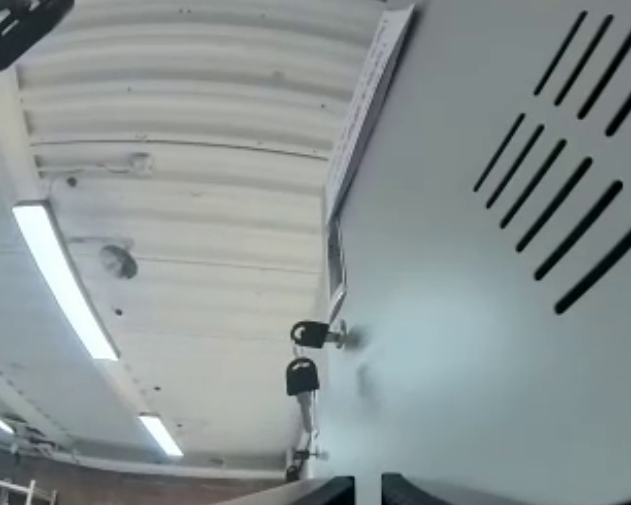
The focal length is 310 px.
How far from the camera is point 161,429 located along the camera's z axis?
2.644 meters

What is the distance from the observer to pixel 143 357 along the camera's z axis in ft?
8.104

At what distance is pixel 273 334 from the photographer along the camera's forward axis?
2340 mm

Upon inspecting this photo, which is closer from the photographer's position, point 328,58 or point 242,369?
point 328,58

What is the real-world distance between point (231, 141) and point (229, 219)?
0.430 m

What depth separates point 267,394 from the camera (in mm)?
2892

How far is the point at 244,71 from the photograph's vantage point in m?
1.306

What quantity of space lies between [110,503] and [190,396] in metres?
2.449

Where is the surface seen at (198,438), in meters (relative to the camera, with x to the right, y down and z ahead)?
(-1.612, 2.348, 3.548)

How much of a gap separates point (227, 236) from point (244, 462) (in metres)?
3.669

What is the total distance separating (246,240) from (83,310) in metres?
1.029

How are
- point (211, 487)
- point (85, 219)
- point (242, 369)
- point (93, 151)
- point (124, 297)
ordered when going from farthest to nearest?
point (211, 487) > point (242, 369) > point (124, 297) > point (85, 219) > point (93, 151)

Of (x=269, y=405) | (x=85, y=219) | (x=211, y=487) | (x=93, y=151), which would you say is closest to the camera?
(x=93, y=151)

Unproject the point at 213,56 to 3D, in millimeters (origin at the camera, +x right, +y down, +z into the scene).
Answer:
(-438, -835, 1260)

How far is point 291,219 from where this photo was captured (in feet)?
5.750

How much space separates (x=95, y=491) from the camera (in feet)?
10.275

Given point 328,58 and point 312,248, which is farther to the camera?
point 312,248

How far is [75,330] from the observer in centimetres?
170.1

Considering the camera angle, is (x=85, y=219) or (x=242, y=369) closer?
(x=85, y=219)

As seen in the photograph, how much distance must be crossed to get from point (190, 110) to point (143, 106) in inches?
8.85

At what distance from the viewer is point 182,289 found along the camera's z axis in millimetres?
2028

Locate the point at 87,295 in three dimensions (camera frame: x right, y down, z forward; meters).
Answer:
(-1.290, 0.187, 1.590)

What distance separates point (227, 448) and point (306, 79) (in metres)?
4.432
